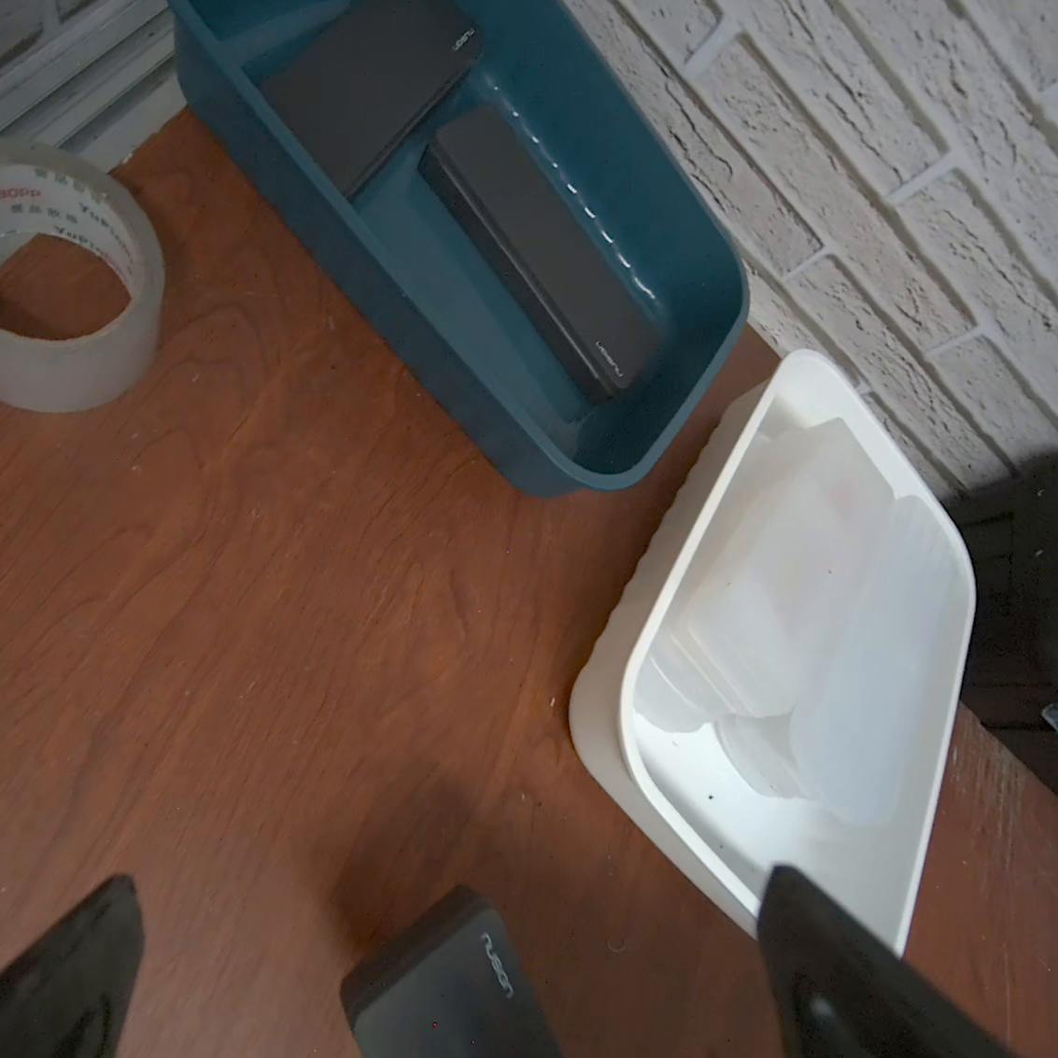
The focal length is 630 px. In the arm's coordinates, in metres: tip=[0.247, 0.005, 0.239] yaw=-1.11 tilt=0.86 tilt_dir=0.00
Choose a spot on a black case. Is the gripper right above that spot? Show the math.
Black case: at (438, 993)
Spot straight below the gripper: (225, 777)
Gap right in the picture ≈ 0.080 m
Gap up in the picture ≈ -0.077 m
Picture right, in the arm's axes = (cos(yaw), sin(yaw)) = (cos(-1.11), sin(-1.11)) = (0.445, -0.896)
Picture up, in the arm's axes = (-sin(yaw), cos(yaw)) = (0.896, 0.445)
Move = gap right × picture right + gap up × picture up = 0.080 × (0.445, -0.896) + (-0.077) × (0.896, 0.445) = (-0.033, -0.106) m
Goal = tip + move = (0.247, 0.005) + (-0.033, -0.106) = (0.214, -0.101) m
Distance to move = √((-0.033)² + (-0.106)²) = 0.111 m
Lined up (within 0.02 m)? 0.111 ≥ 0.02, so no
